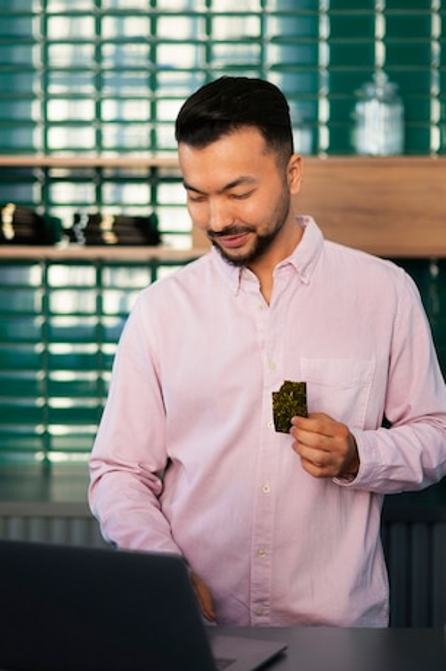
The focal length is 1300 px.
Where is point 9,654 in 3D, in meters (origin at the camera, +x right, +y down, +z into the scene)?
(-0.29, 0.43, 1.77)

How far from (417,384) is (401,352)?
0.07m

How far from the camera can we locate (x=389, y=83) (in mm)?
4071

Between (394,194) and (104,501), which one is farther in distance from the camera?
(394,194)

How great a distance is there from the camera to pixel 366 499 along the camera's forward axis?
2.42 metres

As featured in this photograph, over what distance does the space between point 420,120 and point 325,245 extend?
1782 millimetres

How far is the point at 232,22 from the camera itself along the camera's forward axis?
418 cm

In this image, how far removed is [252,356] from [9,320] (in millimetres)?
2028

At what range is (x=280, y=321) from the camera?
2.42m

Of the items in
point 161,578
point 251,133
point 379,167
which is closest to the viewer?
point 161,578

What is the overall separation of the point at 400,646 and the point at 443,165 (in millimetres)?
2336

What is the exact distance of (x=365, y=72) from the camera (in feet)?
13.7

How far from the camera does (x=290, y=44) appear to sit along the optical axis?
4.18 m

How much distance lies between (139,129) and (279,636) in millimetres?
2587

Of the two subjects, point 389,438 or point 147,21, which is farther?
point 147,21

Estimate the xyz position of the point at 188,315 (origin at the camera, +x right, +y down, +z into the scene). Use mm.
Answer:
(-65, -37, 2455)

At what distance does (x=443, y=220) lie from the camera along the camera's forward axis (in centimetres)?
399

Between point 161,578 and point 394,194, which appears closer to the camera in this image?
point 161,578

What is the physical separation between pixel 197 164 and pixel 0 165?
2028 millimetres

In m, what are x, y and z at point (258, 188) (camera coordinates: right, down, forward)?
(0.06, -0.25, 2.25)

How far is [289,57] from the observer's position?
13.7 ft

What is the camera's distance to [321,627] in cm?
197

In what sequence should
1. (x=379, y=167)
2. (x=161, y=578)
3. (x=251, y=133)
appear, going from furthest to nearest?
(x=379, y=167) > (x=251, y=133) > (x=161, y=578)
